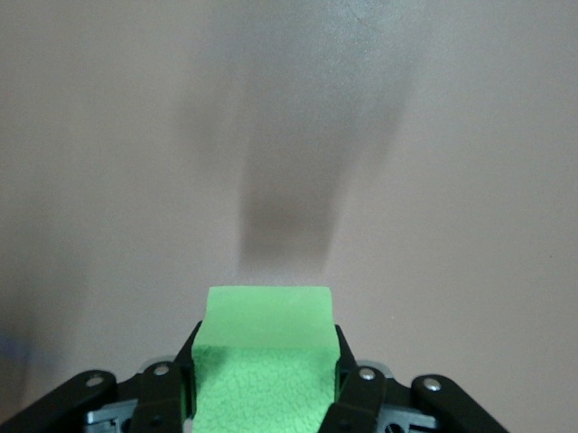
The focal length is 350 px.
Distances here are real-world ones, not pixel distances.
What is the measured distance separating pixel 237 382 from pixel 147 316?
171 mm

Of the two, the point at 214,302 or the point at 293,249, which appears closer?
the point at 214,302

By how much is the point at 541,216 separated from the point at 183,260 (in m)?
0.266

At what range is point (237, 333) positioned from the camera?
0.443 ft

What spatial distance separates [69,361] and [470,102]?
358mm

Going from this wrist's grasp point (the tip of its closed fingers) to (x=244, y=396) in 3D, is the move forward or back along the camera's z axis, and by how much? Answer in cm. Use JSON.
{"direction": "back", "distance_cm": 3.8}

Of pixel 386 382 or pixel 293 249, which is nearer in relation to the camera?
pixel 386 382

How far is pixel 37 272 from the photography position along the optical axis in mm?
261

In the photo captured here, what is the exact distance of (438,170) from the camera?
0.247 meters

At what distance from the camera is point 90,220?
0.253 m

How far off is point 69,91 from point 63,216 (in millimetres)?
87

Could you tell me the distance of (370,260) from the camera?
261 mm

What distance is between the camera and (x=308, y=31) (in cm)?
22.7

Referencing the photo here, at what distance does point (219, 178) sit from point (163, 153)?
4.2 cm

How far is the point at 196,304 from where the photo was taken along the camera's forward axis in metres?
0.267

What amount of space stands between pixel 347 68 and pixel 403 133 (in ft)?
0.191

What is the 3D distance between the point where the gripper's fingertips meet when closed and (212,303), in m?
0.036

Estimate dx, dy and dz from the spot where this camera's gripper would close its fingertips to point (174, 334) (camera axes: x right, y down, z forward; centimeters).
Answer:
(-8.1, 2.7, 10.9)

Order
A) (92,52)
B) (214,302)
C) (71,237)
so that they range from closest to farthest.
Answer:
(214,302) → (92,52) → (71,237)

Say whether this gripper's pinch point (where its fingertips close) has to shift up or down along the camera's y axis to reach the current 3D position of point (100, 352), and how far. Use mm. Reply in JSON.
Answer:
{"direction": "down", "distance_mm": 43}

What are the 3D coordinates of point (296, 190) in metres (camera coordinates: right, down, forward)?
(0.003, -0.021, 0.249)

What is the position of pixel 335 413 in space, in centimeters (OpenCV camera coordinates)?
(1.1, 4.9, 8.8)

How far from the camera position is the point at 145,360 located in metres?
0.278

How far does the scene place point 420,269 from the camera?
0.861ft

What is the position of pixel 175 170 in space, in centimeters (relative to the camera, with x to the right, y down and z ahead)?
(-8.2, -3.5, 24.5)

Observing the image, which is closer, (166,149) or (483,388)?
(166,149)

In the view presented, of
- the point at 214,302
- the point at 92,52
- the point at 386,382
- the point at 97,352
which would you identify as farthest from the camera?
the point at 97,352
